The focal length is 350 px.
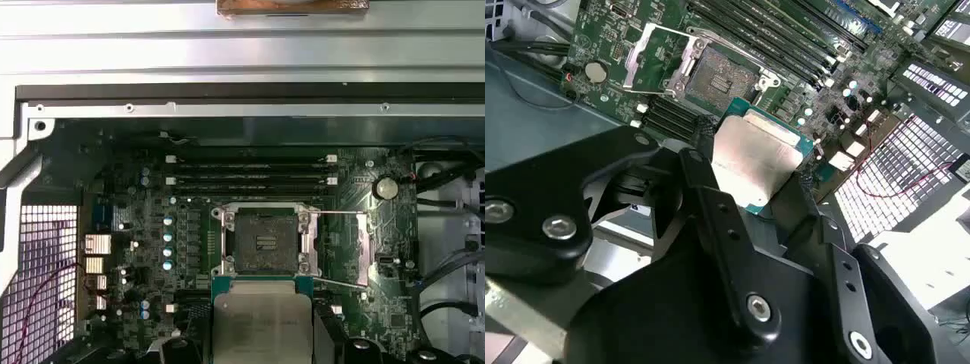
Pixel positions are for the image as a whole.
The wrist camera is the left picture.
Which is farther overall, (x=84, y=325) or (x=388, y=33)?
(x=388, y=33)

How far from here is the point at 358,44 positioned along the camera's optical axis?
361 mm

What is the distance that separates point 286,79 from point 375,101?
186mm

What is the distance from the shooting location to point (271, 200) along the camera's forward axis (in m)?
0.331

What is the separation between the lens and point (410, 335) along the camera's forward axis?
32.3 cm

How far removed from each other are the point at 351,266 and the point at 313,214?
6.0cm

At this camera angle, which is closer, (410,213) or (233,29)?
(410,213)

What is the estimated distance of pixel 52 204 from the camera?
26.0cm

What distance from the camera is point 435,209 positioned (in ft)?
1.128

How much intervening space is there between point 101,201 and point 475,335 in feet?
1.250

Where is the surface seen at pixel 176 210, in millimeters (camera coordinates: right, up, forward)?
(-63, -27, 333)

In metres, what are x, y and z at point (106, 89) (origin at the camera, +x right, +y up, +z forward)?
(-0.074, 0.050, 0.188)

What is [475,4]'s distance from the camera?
358mm

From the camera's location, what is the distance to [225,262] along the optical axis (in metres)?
0.326

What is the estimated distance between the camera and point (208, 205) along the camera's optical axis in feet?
1.093

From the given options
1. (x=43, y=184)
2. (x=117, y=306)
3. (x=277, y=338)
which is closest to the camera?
(x=277, y=338)
